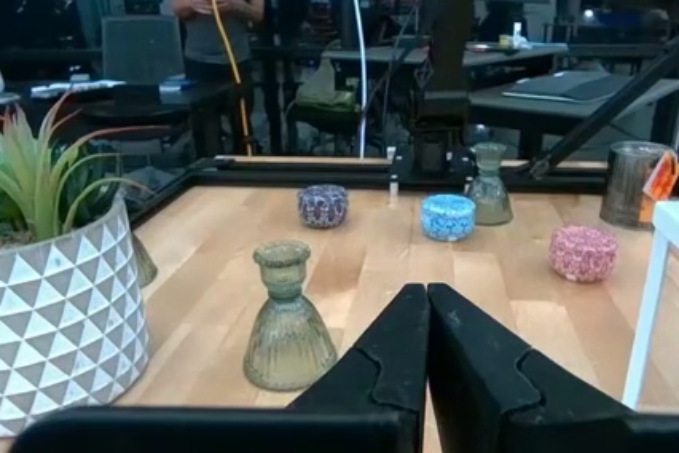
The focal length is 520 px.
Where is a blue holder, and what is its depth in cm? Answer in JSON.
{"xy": [445, 217], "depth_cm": 58.8}
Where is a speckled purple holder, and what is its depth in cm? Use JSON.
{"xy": [322, 196], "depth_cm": 63.1}
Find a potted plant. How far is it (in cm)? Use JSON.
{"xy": [7, 260], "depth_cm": 28.1}
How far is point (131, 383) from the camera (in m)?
0.362
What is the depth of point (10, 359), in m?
0.300
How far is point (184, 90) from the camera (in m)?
2.381
